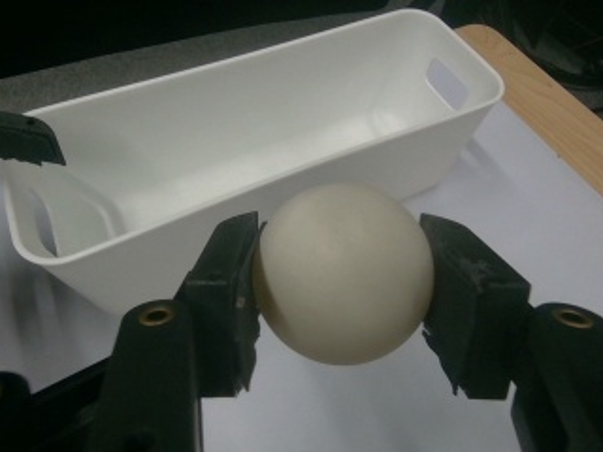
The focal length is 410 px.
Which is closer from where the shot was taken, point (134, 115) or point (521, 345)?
point (521, 345)

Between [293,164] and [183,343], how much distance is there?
10.97 inches

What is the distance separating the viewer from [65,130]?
9.08 inches

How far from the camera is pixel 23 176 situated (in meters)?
0.212

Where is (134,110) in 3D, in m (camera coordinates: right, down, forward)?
(-0.099, -0.069, 0.241)

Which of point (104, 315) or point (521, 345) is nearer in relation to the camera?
point (521, 345)

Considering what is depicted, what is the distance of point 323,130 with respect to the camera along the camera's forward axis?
0.340 meters

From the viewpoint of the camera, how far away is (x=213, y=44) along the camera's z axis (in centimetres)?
139.2

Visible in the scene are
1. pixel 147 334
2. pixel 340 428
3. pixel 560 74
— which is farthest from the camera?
pixel 560 74

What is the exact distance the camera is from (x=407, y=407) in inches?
9.59

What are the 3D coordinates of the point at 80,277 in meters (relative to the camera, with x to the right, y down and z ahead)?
(-0.103, 0.024, 0.190)

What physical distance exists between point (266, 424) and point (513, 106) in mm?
373

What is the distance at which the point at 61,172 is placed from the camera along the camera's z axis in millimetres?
248

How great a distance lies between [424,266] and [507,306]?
0.063ft

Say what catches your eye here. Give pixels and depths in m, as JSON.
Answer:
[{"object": "bin", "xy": [210, 142], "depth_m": 0.291}, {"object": "cream-white ball", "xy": [343, 272], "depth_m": 0.081}]

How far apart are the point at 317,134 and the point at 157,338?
0.292m

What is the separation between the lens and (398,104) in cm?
34.0

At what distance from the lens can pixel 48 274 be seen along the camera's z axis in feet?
0.890
